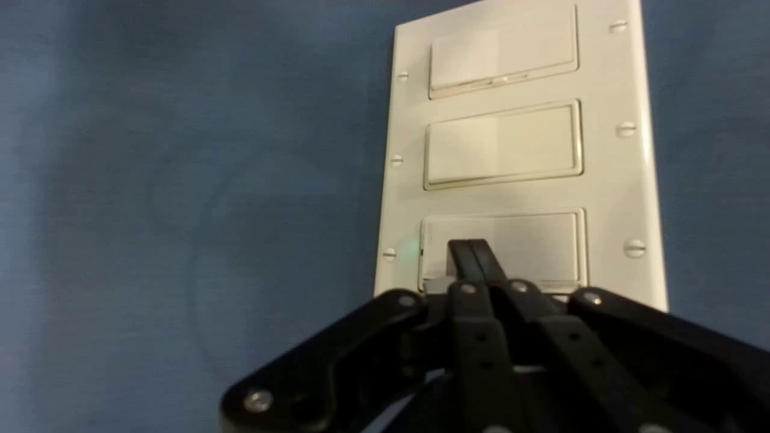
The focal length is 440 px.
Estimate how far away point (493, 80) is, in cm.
19.3
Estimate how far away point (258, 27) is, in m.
0.297
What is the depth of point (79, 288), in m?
0.318
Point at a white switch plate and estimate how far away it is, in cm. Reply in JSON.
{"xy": [608, 190], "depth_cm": 16.1}
